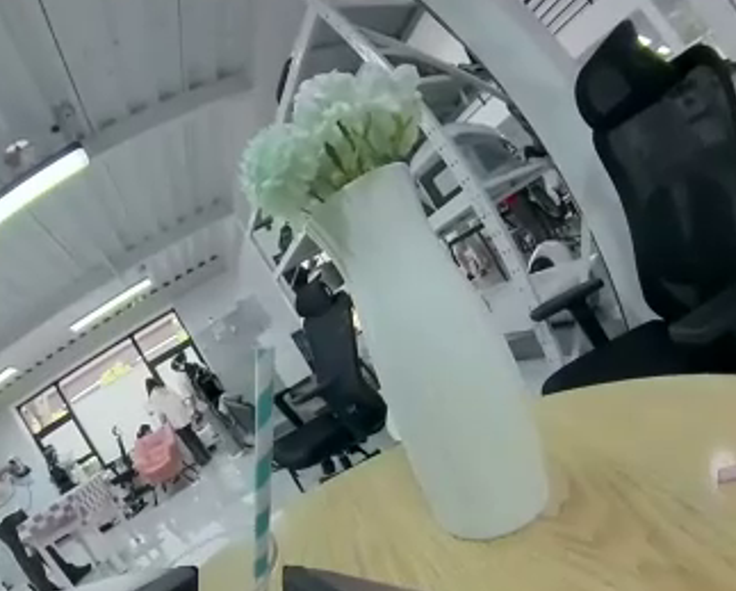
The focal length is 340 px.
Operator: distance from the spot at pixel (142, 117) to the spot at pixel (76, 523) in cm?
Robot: 318 cm
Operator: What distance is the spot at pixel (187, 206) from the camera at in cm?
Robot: 380 cm
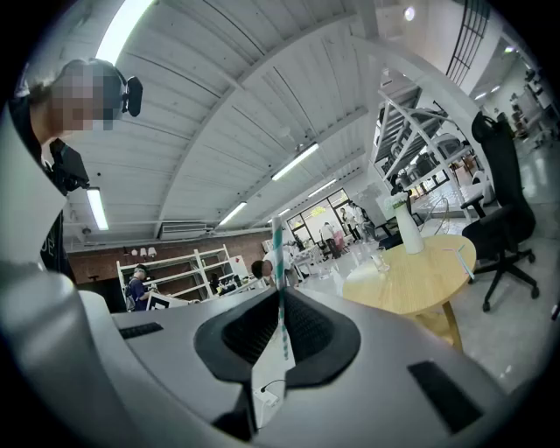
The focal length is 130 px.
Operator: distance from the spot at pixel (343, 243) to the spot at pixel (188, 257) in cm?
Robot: 513 cm
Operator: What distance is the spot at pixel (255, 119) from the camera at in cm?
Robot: 174 cm
